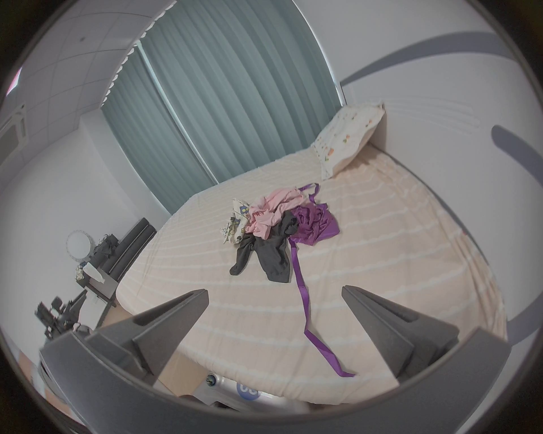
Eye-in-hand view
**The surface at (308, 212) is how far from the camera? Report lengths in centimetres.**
45.9

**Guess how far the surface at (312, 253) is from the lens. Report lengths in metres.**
0.408

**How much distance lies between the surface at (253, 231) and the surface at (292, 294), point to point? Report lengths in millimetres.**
268

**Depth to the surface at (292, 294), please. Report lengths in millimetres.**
341

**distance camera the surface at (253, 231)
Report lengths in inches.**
21.1

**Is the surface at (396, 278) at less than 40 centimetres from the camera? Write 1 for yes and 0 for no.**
1

